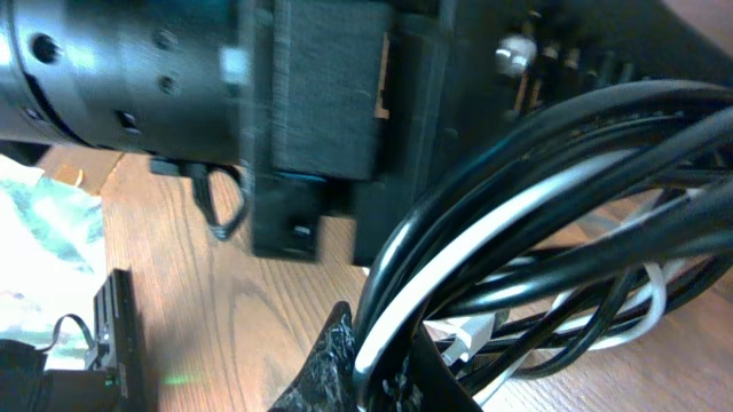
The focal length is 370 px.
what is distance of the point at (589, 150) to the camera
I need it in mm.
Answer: Around 67mm.
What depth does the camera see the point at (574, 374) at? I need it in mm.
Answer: Roughly 184mm.
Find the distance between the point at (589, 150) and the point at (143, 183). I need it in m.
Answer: About 0.741m apart.
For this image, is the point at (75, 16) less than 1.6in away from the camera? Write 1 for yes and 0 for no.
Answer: 0
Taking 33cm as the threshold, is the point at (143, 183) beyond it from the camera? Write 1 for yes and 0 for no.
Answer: 1
